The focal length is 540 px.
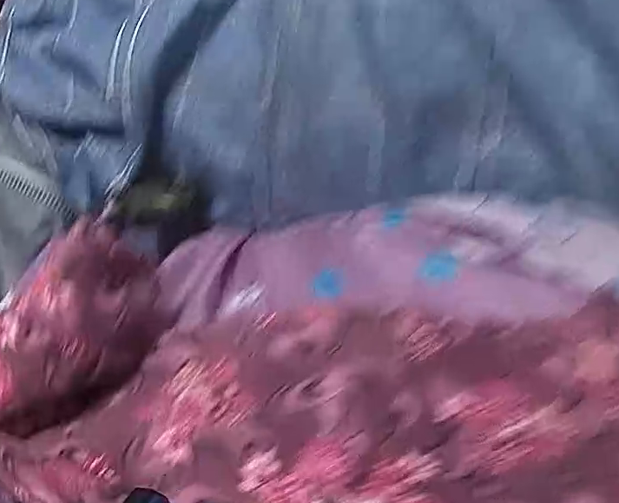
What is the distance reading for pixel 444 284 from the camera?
0.29 m

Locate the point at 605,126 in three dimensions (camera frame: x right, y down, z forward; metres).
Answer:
(0.187, -0.088, 0.304)

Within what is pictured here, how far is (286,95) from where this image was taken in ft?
1.21

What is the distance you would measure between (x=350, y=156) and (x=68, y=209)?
0.21 meters

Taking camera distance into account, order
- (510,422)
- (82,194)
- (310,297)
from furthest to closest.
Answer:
(82,194), (310,297), (510,422)

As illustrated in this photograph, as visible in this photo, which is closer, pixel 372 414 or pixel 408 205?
pixel 372 414

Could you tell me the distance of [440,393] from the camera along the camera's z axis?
8.42 inches

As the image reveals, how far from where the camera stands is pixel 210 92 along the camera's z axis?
38.3 centimetres

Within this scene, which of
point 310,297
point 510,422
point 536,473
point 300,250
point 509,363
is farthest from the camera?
point 300,250

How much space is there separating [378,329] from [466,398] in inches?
2.25

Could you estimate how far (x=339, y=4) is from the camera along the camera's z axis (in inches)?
13.44

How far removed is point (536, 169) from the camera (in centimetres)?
32.6

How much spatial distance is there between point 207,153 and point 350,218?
4.74 inches

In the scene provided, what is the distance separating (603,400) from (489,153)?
0.601 feet

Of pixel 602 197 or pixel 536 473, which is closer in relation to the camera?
pixel 536 473

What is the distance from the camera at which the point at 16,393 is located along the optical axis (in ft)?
0.69

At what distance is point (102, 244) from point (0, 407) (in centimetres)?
9.7

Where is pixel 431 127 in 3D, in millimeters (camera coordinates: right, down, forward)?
(77, -83, 341)

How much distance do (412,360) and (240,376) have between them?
78mm

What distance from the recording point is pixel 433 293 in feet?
0.94

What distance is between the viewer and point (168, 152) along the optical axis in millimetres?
403

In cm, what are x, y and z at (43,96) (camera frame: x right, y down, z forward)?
(-22.8, -13.7, 40.4)

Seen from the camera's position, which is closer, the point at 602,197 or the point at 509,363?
the point at 509,363
